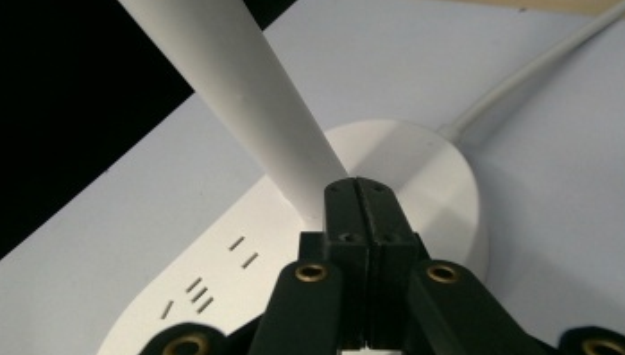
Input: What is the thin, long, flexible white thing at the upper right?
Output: A power cable
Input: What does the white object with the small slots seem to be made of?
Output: White plastic
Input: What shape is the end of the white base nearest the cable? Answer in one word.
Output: Round
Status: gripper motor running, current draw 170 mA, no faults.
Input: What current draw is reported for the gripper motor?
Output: 170 mA
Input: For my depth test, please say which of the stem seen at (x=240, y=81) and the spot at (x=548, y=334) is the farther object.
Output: The spot at (x=548, y=334)
